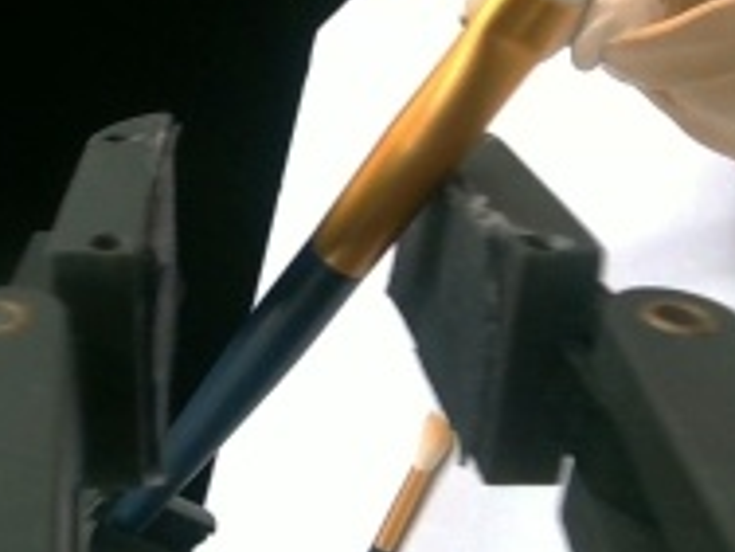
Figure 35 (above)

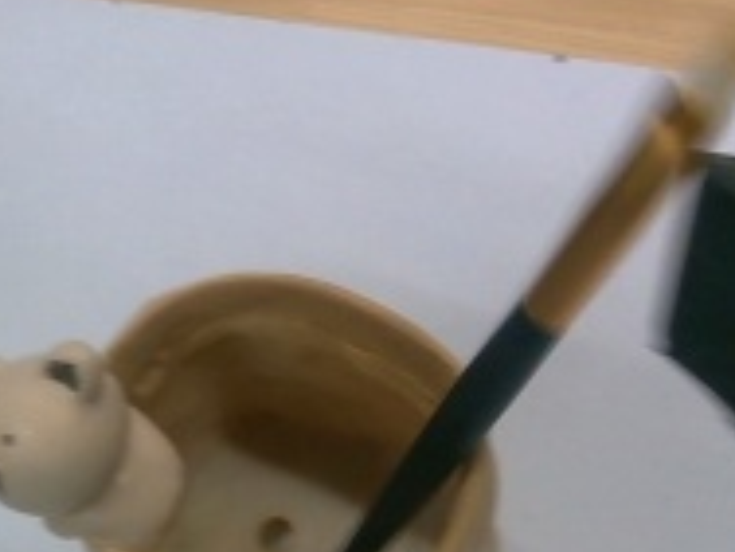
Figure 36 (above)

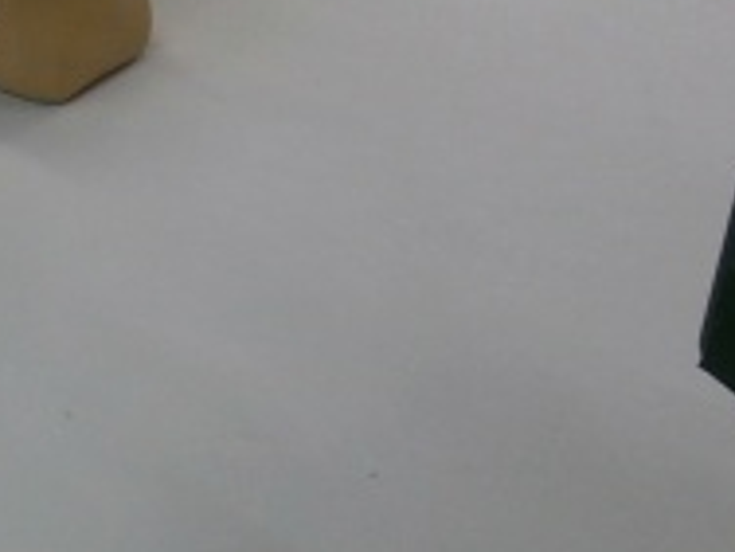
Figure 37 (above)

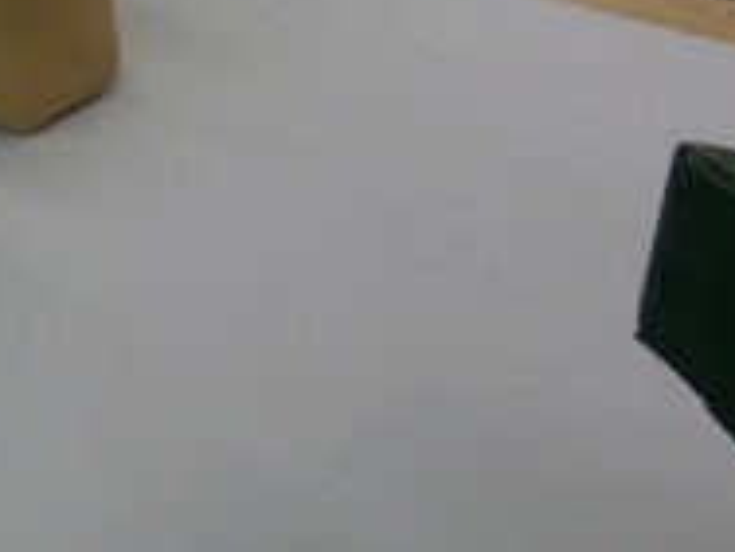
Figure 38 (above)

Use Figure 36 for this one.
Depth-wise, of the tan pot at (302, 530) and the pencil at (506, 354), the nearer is the pencil.
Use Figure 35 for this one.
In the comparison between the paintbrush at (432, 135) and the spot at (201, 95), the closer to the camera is the paintbrush at (432, 135).
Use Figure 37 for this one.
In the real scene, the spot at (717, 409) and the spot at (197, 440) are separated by 12 centimetres, point to point.
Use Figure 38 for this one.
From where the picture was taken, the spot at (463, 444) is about 20 centimetres away.
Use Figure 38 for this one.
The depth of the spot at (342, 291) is 24 centimetres.
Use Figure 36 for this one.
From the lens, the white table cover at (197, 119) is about 32 centimetres away.
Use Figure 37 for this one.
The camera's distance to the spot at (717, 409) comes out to 21 centimetres.
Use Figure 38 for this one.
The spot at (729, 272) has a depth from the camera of 9 centimetres.
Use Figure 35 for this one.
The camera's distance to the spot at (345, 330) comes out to 42 centimetres.
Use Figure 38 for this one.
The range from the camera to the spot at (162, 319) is 23 centimetres.
